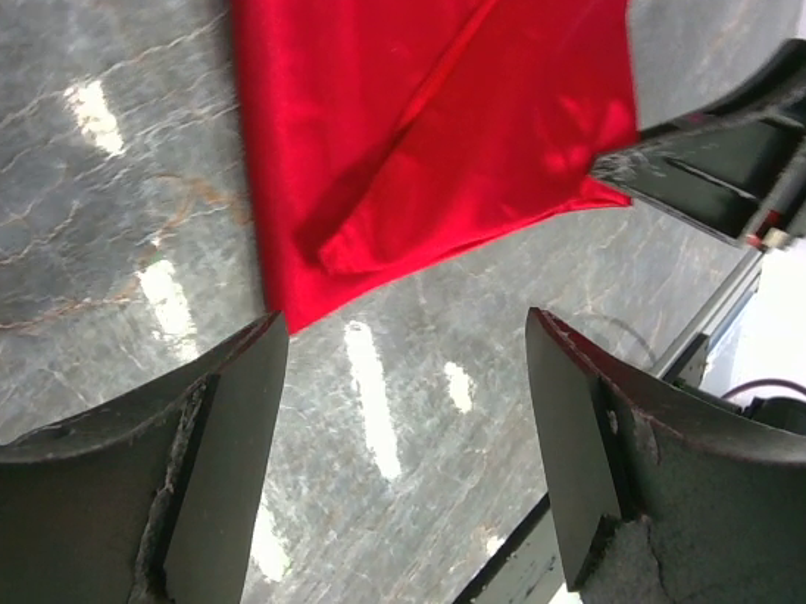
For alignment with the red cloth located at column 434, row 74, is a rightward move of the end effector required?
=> yes
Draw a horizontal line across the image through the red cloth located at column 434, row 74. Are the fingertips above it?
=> no
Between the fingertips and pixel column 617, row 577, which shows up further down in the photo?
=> pixel column 617, row 577
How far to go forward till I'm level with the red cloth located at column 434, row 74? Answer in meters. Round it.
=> 0.11
